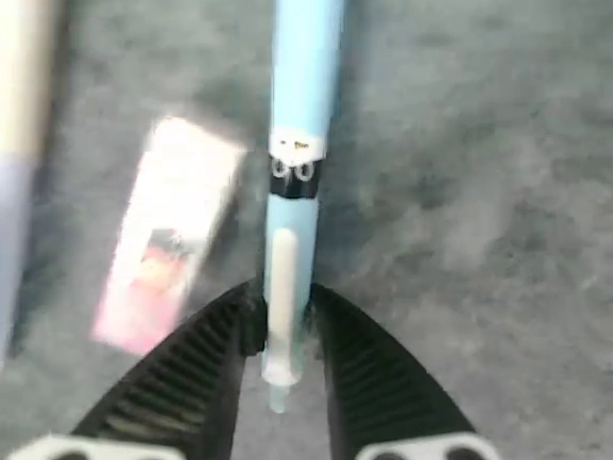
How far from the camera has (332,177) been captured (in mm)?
110

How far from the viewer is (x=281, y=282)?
0.360 ft

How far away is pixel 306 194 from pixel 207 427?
46 mm

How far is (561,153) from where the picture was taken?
0.333ft

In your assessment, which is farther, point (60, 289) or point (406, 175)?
point (60, 289)

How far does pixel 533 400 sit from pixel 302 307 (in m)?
0.075

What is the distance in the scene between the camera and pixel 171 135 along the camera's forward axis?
0.313ft

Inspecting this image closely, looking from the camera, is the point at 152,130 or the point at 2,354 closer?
the point at 152,130

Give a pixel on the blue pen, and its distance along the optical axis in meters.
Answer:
[291, 177], 0.095 meters

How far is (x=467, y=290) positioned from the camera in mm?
121

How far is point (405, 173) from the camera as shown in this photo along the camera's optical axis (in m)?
0.107

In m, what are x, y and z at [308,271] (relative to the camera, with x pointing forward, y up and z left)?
(0.112, -0.010, -0.001)

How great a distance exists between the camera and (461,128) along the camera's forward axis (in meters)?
0.101

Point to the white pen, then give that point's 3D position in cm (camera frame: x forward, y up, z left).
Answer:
(3, 124), at (10.1, 2.2, 6.3)

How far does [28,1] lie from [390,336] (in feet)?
0.323

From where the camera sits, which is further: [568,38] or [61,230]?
[61,230]

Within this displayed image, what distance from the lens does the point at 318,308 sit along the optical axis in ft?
0.383

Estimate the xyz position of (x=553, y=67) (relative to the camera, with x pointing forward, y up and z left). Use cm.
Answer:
(9.3, 3.2, -4.9)

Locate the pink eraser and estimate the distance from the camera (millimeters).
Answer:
[170,232], 104 millimeters

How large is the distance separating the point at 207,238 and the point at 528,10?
0.257ft
